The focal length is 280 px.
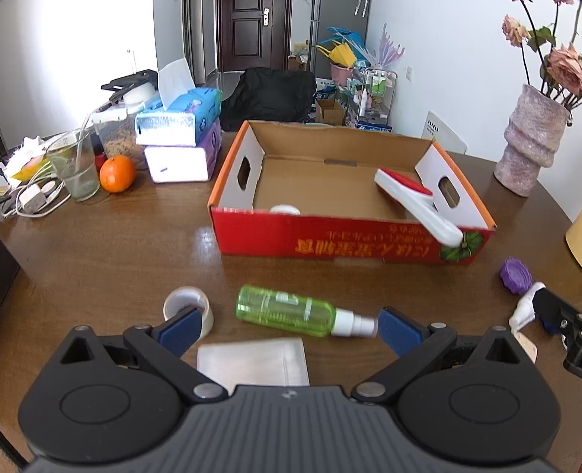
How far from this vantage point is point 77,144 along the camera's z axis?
0.322 meters

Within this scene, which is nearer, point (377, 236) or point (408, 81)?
point (377, 236)

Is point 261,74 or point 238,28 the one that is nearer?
point 261,74

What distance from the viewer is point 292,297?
0.244 metres

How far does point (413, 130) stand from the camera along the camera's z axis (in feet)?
4.944

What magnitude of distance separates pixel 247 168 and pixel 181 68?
212 millimetres

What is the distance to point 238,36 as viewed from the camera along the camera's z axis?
349.9 cm

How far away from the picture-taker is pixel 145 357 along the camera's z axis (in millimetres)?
69

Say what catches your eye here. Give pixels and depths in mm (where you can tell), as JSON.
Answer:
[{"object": "purple cap", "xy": [515, 278], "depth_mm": 277}, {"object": "red cardboard box", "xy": [348, 246], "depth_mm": 292}, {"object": "green spray bottle", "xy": [288, 311], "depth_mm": 234}, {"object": "flat silver pouch", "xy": [255, 361], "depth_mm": 190}, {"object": "small white bottle", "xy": [525, 306], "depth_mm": 242}, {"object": "glass", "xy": [73, 172]}]

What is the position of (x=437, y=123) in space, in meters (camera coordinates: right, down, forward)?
(0.758, -0.588, 1.215)

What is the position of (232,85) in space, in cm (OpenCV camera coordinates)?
(-78.4, -203.0, 328.8)

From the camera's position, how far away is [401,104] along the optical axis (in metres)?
1.639

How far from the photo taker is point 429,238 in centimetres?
27.8

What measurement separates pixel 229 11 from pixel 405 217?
15.004 ft

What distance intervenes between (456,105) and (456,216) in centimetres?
107.4

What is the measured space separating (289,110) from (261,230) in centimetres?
140.5

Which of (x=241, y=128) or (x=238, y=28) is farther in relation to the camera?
(x=238, y=28)

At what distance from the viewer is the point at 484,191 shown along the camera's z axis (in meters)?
0.454
